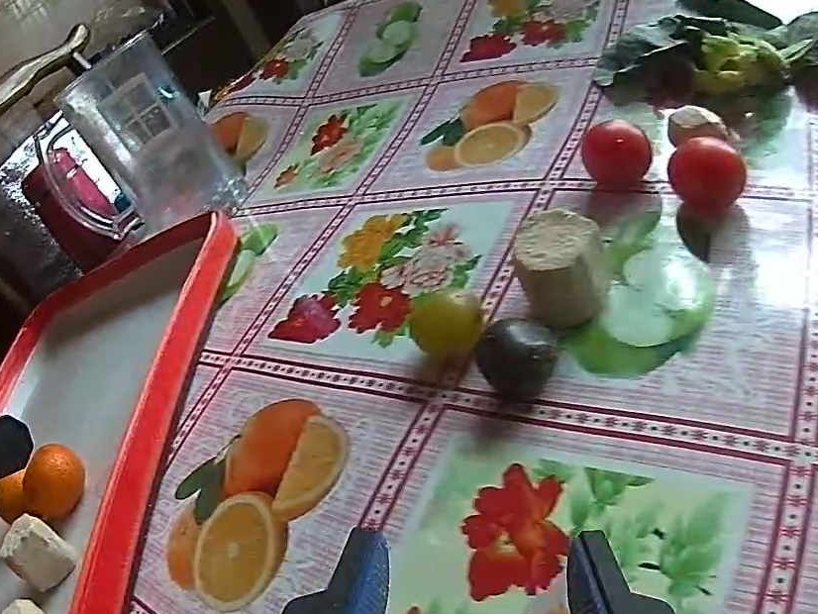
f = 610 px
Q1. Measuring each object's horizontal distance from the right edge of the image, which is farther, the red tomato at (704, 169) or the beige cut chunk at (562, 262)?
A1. the beige cut chunk

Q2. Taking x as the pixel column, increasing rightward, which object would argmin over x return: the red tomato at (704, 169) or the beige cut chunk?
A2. the beige cut chunk

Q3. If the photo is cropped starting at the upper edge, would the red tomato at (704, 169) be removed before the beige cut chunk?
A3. yes

